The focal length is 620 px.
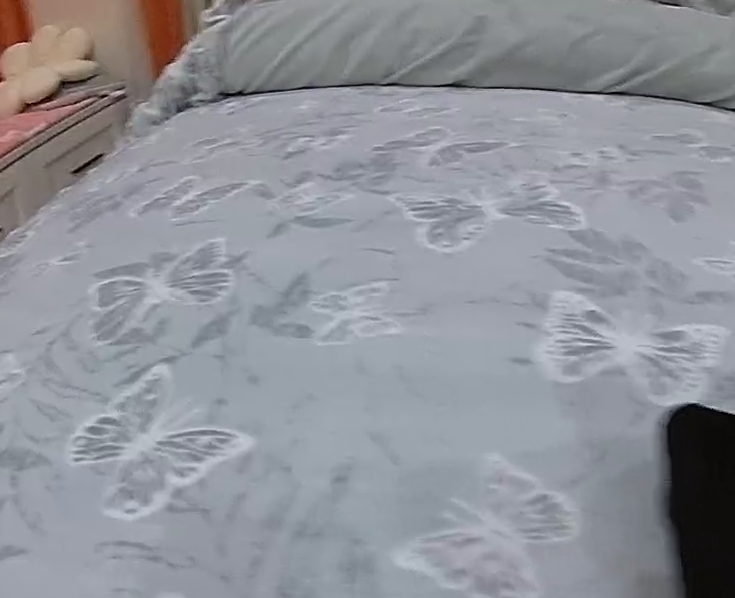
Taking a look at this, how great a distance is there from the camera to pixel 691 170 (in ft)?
1.829

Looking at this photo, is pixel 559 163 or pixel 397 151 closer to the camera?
pixel 559 163

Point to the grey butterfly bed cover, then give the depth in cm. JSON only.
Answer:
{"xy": [304, 389], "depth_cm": 33.6}

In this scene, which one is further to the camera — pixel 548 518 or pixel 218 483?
pixel 218 483

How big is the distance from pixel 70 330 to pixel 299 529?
28.7 cm

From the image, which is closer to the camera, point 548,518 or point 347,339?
point 548,518

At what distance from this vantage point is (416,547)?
0.773ft

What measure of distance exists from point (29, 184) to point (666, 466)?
1.790 metres

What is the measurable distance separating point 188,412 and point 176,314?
115 mm

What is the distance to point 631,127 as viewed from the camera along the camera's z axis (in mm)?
690

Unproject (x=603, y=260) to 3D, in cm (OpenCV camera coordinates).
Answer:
(16.3, -3.1, 41.2)

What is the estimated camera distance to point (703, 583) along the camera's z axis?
7.41 inches

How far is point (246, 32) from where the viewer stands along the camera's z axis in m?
1.024

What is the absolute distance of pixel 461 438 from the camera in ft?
0.935

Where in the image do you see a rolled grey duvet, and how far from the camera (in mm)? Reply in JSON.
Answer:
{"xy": [555, 48], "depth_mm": 866}

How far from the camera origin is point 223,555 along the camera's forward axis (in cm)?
24.7

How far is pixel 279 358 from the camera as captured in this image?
1.196 ft

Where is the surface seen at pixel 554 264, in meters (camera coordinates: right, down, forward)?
(0.127, -0.026, 0.414)

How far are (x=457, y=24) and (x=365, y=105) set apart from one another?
0.222m
